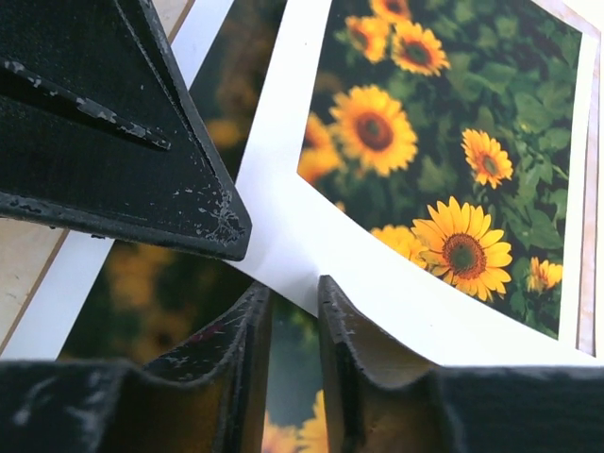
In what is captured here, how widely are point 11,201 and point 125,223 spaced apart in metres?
0.022

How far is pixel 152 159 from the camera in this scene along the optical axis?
9.3cm

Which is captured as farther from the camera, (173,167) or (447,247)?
(447,247)

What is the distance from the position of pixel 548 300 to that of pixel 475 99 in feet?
0.473

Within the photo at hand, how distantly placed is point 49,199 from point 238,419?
5.4 centimetres

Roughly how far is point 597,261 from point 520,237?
0.263ft

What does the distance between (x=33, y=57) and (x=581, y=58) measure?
0.418 meters

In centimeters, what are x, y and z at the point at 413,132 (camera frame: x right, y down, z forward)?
(6.9, -5.8, 25.2)

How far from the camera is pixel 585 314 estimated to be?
0.905 ft

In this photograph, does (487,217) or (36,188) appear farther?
(487,217)

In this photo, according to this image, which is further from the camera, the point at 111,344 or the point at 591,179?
the point at 591,179

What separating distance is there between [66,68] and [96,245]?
10.8 centimetres

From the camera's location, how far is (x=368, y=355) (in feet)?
0.264

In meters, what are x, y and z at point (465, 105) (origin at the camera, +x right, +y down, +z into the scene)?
(0.112, -0.083, 0.277)

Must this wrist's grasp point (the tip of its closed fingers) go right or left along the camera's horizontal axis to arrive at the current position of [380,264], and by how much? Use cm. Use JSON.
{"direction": "right", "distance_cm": 4.5}

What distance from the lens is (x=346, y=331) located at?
0.310ft

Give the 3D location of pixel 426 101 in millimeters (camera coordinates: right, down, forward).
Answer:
(80, -81, 263)

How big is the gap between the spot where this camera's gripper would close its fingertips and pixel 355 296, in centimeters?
6.9

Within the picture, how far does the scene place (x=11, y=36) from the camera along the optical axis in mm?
70

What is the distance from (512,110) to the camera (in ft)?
0.969

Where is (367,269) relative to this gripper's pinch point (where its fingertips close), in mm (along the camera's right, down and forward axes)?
(37, 1, 67)

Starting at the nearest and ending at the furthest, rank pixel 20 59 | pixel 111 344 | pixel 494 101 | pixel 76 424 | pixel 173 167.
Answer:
pixel 76 424, pixel 20 59, pixel 173 167, pixel 111 344, pixel 494 101

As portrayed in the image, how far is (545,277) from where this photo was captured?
268 mm

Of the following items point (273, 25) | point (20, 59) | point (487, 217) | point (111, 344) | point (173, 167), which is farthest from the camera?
point (487, 217)

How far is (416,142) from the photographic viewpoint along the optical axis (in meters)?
0.251

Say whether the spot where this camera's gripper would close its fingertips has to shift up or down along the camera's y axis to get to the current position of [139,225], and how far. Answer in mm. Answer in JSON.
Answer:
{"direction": "up", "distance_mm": 22}

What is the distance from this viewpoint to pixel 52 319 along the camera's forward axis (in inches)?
6.14
